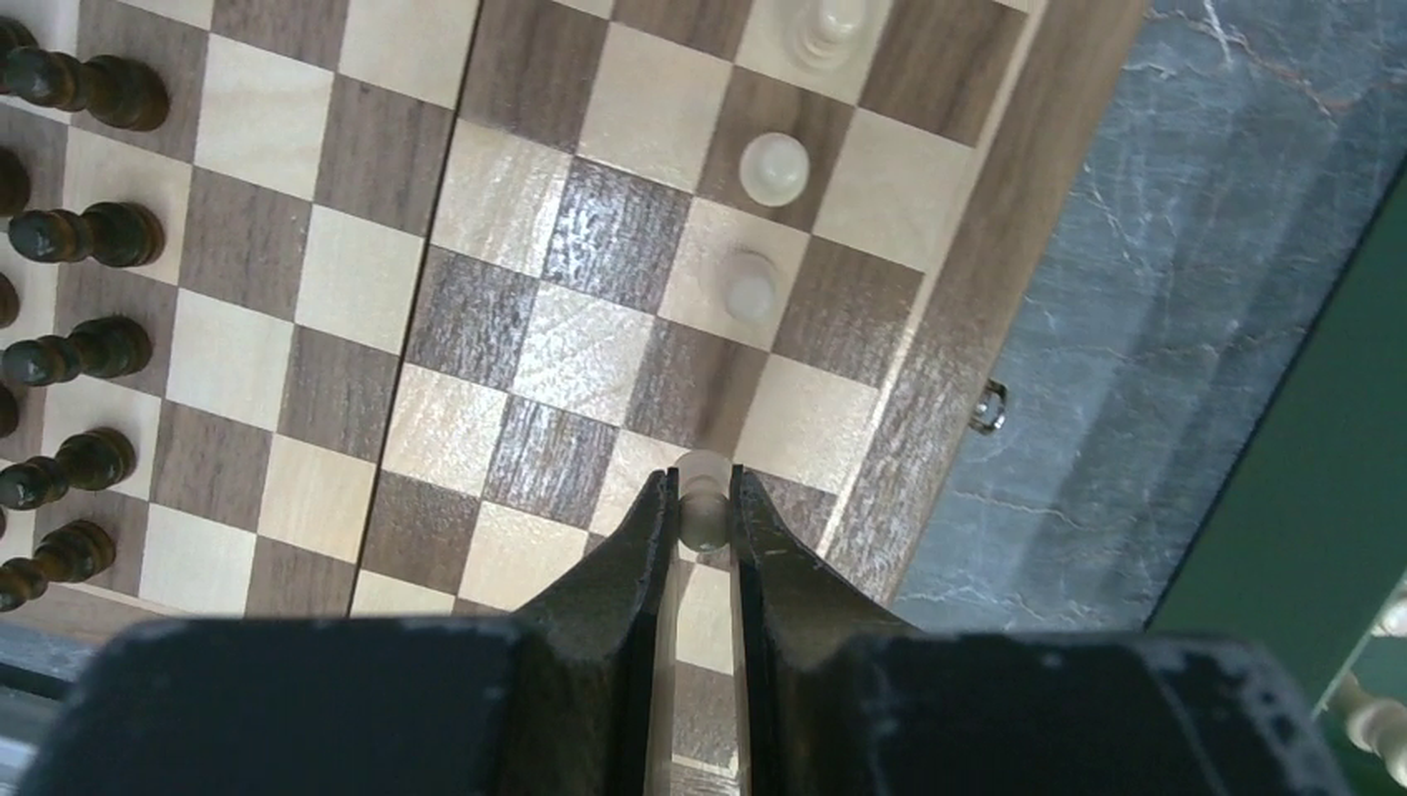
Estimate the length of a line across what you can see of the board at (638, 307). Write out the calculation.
True size ≈ 25.0 cm
Endpoints: (22, 307), (1012, 307)
Size in the image = 1012 - 22 = 990 px
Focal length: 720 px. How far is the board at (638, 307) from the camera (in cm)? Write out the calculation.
Distance from the camera = focal length × true size / size in the image = 720 × 25.0 / 990 = 18.2 cm
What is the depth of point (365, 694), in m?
0.03
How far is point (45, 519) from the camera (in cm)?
19.4
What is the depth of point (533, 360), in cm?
18.2
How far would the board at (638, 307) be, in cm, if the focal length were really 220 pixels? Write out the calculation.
Distance from the camera = focal length × true size / size in the image = 220 × 25.0 / 990 = 5.6 cm
